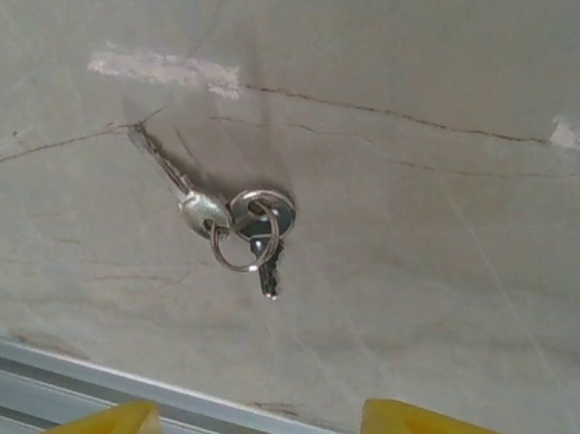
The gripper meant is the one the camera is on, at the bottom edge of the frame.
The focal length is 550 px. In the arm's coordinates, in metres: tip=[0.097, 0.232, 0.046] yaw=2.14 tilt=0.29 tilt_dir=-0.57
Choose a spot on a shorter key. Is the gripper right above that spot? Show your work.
Shorter key: at (267, 272)
Going straight down, the gripper lands at: (303, 282)
Offset right in the picture ≈ -0.008 m
Offset up in the picture ≈ 0.003 m
Picture right, in the arm's axes = (cos(yaw), sin(yaw)) = (cos(2.14), sin(2.14)) = (-0.539, 0.842)
Picture up, in the arm's axes = (-sin(yaw), cos(yaw)) = (-0.842, -0.539)
Move = offset right × picture right + offset up × picture up = -0.008 × (-0.539, 0.842) + 0.003 × (-0.842, -0.539) = (0.002, -0.008) m
Target = tip + move = (0.097, 0.232) + (0.002, -0.008) = (0.099, 0.224) m
Length of the move = √(0.002² + (-0.008)²) = 0.008 m
Lined up (within 0.02 m)? 0.008 < 0.02, so yes
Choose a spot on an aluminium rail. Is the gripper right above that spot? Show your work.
Aluminium rail: at (21, 366)
Going straight down, the gripper lands at: (303, 282)
Offset right in the picture ≈ -0.092 m
Offset up in the picture ≈ -0.055 m
Picture right, in the arm's axes = (cos(yaw), sin(yaw)) = (cos(2.14), sin(2.14)) = (-0.539, 0.842)
Picture up, in the arm's axes = (-sin(yaw), cos(yaw)) = (-0.842, -0.539)
Move = offset right × picture right + offset up × picture up = -0.092 × (-0.539, 0.842) + (-0.055) × (-0.842, -0.539) = (0.096, -0.048) m
Target = tip + move = (0.097, 0.232) + (0.096, -0.048) = (0.193, 0.184) m
Length of the move = √(0.096² + (-0.048)²) = 0.107 m
Lined up (within 0.02 m)? 0.107 ≥ 0.02, so no
